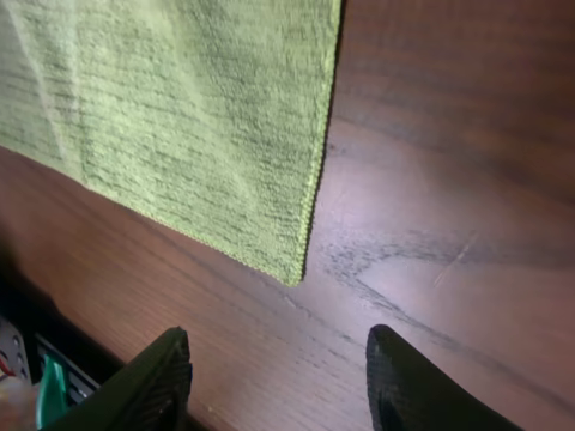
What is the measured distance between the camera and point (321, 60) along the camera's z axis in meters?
0.138

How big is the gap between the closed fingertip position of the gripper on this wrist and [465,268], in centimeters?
7.9

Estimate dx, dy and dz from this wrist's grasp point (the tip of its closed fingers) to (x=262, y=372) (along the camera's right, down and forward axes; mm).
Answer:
(-10, 50, 114)

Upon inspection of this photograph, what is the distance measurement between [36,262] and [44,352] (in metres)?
0.075

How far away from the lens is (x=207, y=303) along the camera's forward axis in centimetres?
21.5

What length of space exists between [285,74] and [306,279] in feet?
0.286

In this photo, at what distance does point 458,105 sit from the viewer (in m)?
0.122

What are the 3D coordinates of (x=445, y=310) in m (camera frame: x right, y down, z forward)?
(0.058, 0.035, 0.145)

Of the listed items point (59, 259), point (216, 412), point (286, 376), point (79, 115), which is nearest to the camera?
point (286, 376)

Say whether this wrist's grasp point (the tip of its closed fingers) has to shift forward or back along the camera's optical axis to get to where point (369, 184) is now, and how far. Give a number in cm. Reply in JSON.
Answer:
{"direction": "forward", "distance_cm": 5.0}

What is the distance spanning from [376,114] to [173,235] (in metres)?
0.130

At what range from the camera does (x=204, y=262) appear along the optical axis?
20.6 cm

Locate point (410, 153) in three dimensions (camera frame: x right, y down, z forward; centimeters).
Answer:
(4.2, -2.1, 13.4)

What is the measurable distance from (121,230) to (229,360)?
0.338ft

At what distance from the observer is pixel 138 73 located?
187mm

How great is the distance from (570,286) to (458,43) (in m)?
0.082

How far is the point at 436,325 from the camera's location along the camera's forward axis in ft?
0.487

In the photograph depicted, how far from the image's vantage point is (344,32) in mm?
133

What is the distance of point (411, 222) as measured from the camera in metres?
0.141

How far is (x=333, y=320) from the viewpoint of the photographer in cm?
17.3

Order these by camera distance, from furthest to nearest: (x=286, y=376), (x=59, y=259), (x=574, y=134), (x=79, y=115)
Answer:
(x=59, y=259), (x=79, y=115), (x=286, y=376), (x=574, y=134)

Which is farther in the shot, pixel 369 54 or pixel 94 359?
pixel 94 359

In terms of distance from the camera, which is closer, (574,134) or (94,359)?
(574,134)

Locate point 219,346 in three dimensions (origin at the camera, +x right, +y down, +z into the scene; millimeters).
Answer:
(-39, 75, 221)

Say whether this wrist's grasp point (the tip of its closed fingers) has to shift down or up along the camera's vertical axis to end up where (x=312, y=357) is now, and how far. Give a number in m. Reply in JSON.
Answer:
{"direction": "down", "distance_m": 0.034}

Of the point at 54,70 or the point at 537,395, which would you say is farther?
the point at 54,70

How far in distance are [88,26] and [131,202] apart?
0.311 feet
